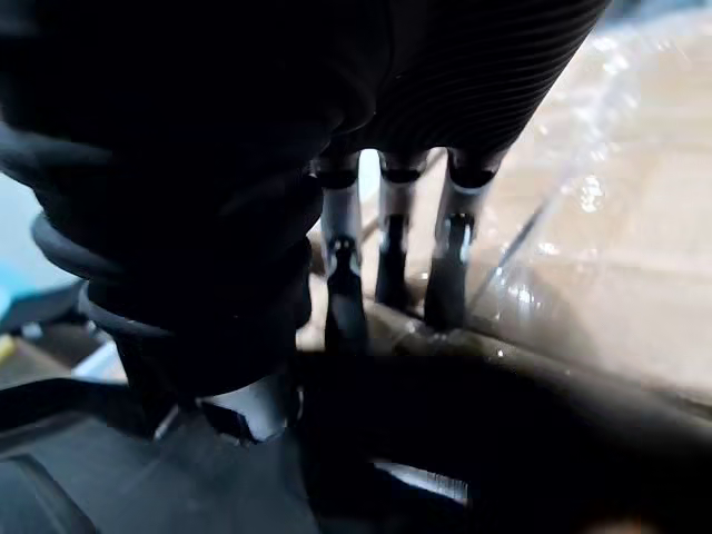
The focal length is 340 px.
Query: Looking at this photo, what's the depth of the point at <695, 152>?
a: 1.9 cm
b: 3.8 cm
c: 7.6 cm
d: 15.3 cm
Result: d
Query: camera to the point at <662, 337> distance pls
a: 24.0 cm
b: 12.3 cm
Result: b
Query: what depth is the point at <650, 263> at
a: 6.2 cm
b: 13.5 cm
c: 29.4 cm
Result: b
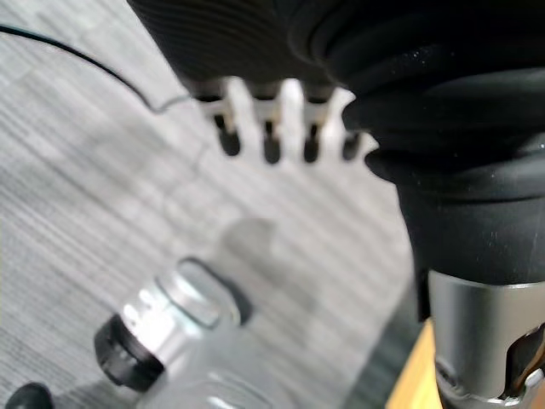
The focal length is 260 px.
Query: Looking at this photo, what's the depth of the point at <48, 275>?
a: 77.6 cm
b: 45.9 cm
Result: b
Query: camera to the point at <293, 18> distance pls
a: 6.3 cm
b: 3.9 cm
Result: a
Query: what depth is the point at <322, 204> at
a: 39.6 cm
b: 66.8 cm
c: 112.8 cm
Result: b
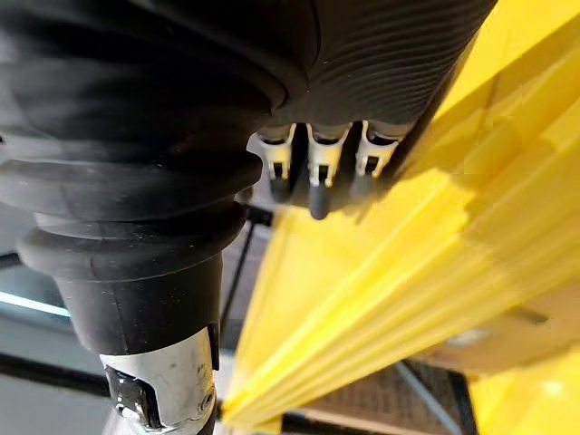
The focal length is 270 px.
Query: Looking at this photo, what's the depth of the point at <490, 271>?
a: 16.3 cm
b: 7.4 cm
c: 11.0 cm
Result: c
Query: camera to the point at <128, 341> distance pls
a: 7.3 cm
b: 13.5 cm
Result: a
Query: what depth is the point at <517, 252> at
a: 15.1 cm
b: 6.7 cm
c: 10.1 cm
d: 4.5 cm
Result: c
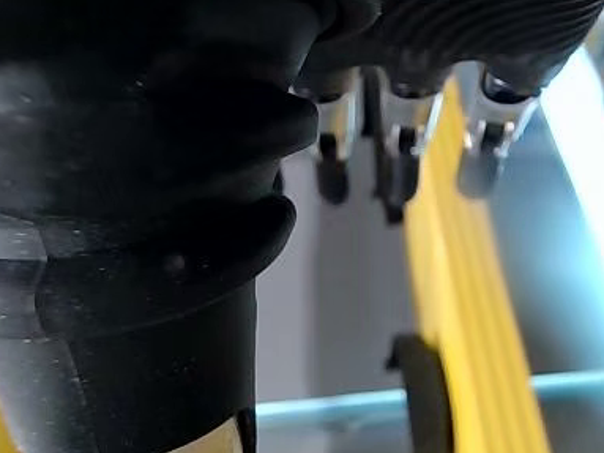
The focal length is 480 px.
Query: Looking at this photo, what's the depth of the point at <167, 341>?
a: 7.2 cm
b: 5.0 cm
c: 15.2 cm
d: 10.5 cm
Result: a
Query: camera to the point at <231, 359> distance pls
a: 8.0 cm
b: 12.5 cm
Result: a
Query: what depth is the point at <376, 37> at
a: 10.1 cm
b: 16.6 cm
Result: a
